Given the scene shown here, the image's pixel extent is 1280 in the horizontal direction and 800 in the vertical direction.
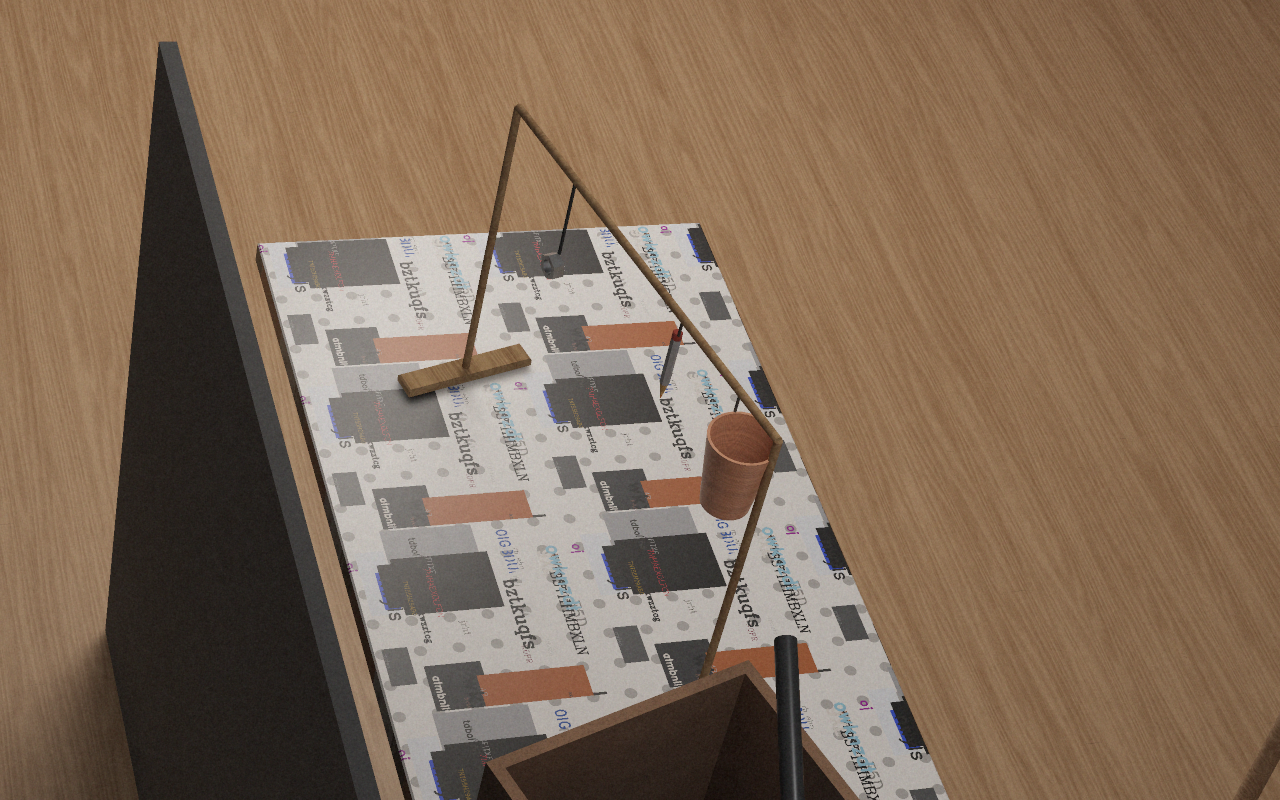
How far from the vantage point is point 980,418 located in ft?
14.645

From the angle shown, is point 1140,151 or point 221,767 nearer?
point 221,767

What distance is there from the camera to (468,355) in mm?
3272

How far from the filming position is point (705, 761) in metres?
2.834

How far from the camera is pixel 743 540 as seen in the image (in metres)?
2.830

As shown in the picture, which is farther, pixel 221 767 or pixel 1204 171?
pixel 1204 171

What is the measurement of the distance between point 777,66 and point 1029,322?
709 millimetres

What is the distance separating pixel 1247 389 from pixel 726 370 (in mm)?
2056

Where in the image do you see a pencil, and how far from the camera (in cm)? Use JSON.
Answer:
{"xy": [670, 361], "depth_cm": 287.7}

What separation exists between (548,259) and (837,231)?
1759mm

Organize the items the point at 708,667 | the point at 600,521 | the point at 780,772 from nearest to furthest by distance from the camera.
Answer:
the point at 780,772, the point at 708,667, the point at 600,521

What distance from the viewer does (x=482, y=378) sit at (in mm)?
3299

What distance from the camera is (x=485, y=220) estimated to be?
15.021 ft

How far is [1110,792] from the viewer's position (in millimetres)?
3962

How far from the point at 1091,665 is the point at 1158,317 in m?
0.817

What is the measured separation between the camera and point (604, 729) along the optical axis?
8.769 feet

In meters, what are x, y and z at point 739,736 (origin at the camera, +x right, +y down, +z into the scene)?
(0.097, 0.329, 2.796)

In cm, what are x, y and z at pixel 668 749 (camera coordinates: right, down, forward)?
(2.8, 33.9, 277.2)
